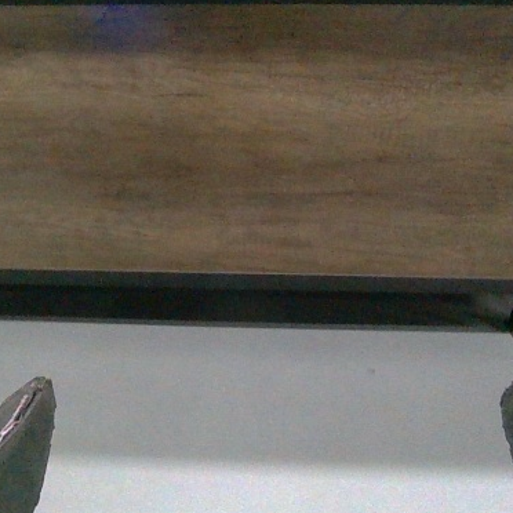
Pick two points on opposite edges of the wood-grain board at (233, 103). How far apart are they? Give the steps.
True size ≈ 40.0 cm
Edge pixels: (232, 271), (234, 5)
Size in pixels = sqrt((234 - 232)^2 + (271 - 5)^2) = 266 px
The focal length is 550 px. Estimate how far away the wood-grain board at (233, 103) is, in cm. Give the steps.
Distance = focal length * true size / size in pixels = 550 * 40.0 / 266 = 82.7 cm
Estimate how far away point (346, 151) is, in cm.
79.9
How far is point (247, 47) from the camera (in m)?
0.732
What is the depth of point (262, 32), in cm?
72.1
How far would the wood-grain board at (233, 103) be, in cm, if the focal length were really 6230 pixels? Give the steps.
Distance = focal length * true size / size in pixels = 6230 * 40.0 / 266 = 936.8 cm
